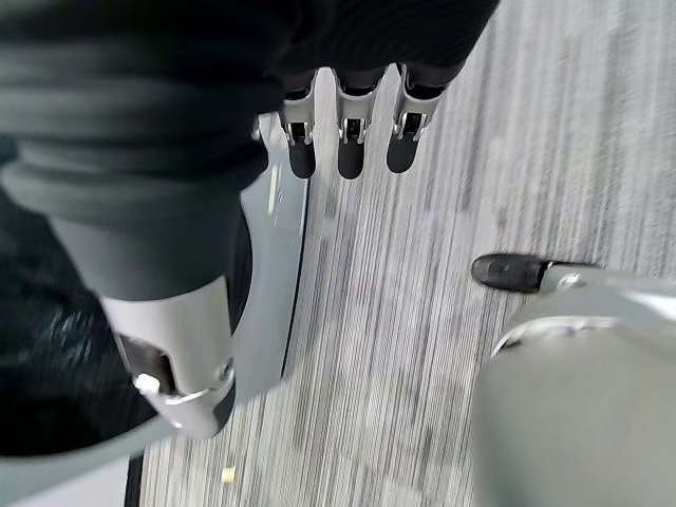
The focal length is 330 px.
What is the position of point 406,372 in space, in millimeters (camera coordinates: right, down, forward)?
(161, 197, 636)

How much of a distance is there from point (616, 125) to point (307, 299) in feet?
1.982

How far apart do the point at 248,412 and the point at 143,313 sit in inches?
34.08

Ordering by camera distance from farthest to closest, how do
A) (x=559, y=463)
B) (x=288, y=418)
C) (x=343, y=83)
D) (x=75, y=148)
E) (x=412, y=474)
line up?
(x=288, y=418) → (x=412, y=474) → (x=559, y=463) → (x=343, y=83) → (x=75, y=148)

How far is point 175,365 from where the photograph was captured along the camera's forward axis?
0.071m

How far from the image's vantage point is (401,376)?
25.18 inches

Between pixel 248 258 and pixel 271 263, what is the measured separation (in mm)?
65

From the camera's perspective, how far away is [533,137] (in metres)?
0.542

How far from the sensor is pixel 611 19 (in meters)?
0.493

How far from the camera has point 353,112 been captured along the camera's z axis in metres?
0.149

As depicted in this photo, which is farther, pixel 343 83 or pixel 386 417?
pixel 386 417

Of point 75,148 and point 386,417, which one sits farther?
point 386,417

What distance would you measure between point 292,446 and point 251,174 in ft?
2.699

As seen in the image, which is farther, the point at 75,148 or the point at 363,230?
the point at 363,230

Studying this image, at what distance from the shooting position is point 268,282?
64.7 centimetres

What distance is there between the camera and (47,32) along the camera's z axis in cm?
4.1

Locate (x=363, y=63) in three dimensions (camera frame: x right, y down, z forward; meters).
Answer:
(0.009, -0.045, 0.074)

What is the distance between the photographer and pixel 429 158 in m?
0.620

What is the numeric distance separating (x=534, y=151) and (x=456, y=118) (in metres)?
0.142

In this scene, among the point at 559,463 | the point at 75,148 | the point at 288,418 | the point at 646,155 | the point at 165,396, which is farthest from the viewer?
the point at 288,418

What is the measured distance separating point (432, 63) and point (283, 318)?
0.665 meters

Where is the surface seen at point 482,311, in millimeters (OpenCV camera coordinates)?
(274, 71, 571)

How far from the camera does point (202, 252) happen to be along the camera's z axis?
0.064 m
